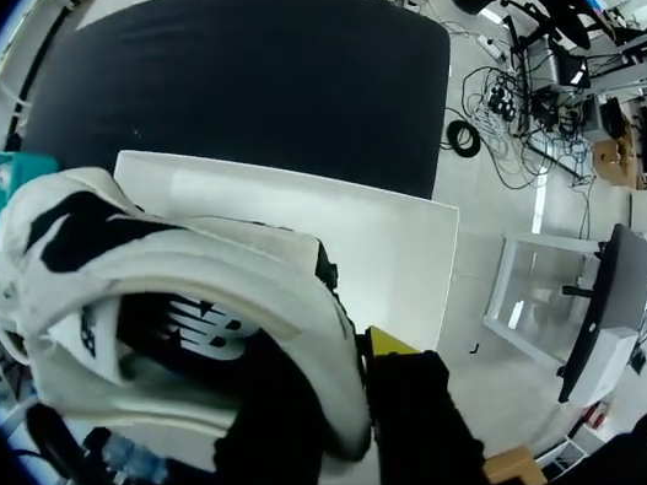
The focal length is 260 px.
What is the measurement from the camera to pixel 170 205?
1.153ft

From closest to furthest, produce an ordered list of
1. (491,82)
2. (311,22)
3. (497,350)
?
(311,22) < (491,82) < (497,350)

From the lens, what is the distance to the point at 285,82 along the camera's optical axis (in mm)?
340

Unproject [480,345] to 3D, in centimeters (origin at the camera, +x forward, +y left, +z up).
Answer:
(127.7, -94.2, -64.3)

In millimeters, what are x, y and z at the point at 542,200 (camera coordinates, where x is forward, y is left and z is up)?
(1166, -1347, 255)

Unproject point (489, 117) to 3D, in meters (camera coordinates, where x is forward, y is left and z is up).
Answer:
(1.085, -0.898, 0.693)

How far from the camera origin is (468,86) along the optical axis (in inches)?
41.90

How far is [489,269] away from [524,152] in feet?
2.437

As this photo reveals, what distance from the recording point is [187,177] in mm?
349

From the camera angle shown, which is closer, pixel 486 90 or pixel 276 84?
pixel 276 84

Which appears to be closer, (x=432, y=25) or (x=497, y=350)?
(x=432, y=25)

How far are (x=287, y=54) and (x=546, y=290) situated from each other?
147.1 cm

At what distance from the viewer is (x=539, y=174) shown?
1.140m

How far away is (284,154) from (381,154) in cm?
14.2

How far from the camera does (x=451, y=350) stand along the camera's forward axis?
1265mm

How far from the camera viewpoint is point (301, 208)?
0.362 metres

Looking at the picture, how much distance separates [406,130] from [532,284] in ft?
4.238

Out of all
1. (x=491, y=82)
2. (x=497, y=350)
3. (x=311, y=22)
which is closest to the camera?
(x=311, y=22)

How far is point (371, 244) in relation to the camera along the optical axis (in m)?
0.371

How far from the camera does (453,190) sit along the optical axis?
3.763 ft

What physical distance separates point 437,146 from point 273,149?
0.253 m

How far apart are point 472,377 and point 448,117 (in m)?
1.583

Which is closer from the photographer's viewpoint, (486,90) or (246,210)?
(246,210)
